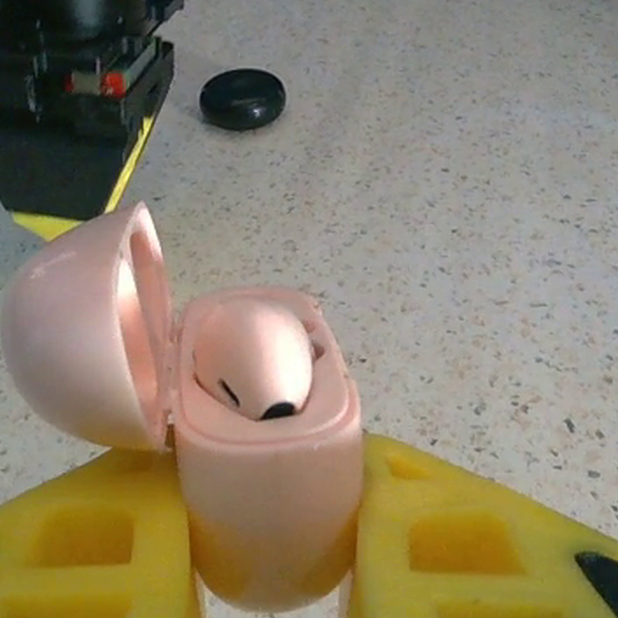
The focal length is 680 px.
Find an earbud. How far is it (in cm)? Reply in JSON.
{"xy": [252, 354], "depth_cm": 6.9}
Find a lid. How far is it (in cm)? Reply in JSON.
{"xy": [88, 305], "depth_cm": 6.5}
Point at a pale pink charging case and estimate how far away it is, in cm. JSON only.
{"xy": [97, 349], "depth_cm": 6.4}
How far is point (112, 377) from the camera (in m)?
0.06
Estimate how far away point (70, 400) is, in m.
0.07
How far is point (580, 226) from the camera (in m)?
0.30
